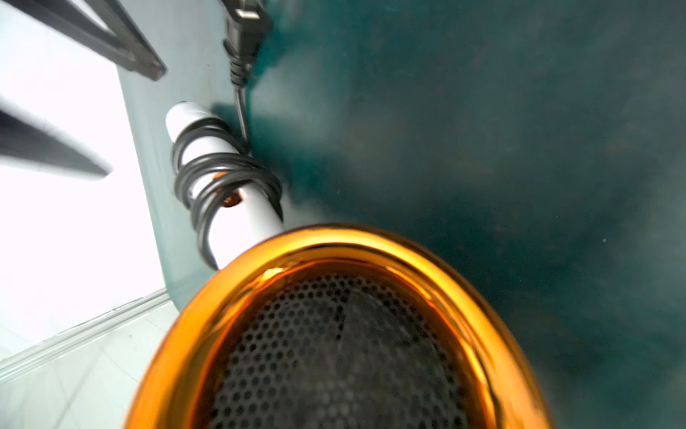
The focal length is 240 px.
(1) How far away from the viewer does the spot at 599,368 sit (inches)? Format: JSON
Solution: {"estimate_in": 3}
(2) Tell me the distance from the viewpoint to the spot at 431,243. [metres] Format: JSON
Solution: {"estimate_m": 0.09}
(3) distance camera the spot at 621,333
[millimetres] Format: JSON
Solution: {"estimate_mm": 63}
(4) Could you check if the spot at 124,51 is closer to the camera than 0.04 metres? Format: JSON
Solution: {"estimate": false}
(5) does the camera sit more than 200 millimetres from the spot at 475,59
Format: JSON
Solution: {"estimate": false}
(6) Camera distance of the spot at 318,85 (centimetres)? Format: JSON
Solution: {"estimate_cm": 11}
